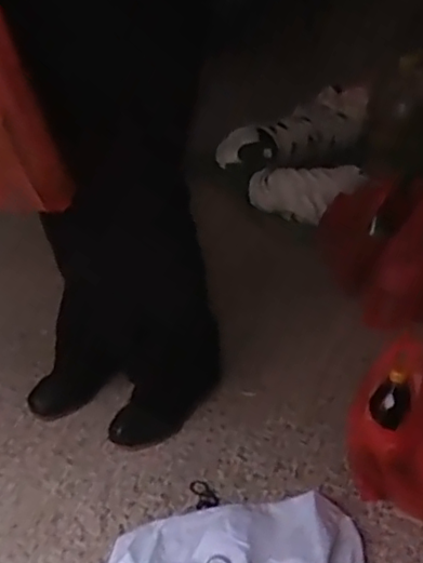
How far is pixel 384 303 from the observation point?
1.326 metres

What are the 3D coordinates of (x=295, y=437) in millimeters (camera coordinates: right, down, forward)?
(151, 273, 1154)

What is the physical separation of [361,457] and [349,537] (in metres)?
0.117

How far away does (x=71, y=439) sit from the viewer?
119.5cm

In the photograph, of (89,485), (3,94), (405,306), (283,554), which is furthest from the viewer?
(405,306)

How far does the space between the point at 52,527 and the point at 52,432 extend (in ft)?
0.700

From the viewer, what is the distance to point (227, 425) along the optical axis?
119.6 cm

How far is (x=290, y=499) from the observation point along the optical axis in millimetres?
1022

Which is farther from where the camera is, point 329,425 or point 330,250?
point 330,250

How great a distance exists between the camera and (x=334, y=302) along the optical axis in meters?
1.328

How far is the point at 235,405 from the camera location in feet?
4.035

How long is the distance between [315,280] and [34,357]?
58.4 centimetres

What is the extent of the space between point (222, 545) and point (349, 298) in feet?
1.882

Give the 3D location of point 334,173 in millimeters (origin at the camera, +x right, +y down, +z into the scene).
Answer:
(318, -275, 1667)

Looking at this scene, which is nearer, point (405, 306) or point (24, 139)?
point (24, 139)

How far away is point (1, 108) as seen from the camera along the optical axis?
2.484ft

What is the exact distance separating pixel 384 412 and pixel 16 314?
0.905 m

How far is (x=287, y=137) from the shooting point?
6.588 ft

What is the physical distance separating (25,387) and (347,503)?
64.4 cm

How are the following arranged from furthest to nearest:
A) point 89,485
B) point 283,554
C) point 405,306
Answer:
point 405,306, point 89,485, point 283,554

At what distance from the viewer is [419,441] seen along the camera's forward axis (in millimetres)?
923

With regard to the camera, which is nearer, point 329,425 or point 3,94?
point 3,94

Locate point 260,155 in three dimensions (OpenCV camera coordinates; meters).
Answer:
(0.155, -0.385, 2.028)
